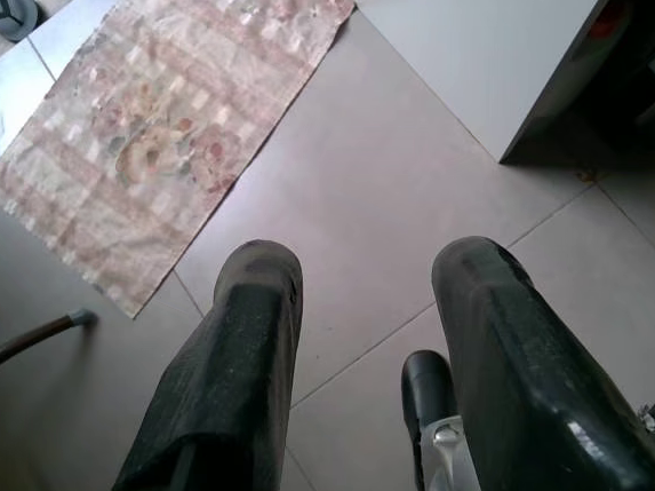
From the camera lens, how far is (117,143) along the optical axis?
0.779 meters

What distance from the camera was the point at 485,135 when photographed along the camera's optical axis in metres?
0.644

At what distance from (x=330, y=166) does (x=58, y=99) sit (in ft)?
1.645

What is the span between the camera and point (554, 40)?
386 mm

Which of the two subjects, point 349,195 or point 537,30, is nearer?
point 537,30

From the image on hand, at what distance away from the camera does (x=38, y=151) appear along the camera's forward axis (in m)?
0.802

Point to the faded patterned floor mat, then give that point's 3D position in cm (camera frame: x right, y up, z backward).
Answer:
[165,120], at (-27.0, 20.7, -77.2)

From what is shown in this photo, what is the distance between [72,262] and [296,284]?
786 mm

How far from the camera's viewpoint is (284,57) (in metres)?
0.754

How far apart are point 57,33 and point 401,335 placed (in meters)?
0.803

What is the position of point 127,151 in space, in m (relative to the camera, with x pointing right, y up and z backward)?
(-0.333, 0.156, -0.774)

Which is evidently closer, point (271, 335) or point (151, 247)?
point (271, 335)

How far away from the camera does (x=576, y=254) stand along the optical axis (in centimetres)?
63.6

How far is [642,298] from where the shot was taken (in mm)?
615

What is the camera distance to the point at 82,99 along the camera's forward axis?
80.3cm

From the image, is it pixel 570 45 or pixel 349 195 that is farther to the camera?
pixel 349 195

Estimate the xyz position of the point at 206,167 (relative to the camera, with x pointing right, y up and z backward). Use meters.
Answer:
(-0.195, 0.125, -0.748)

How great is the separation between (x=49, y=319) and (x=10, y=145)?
0.316 metres
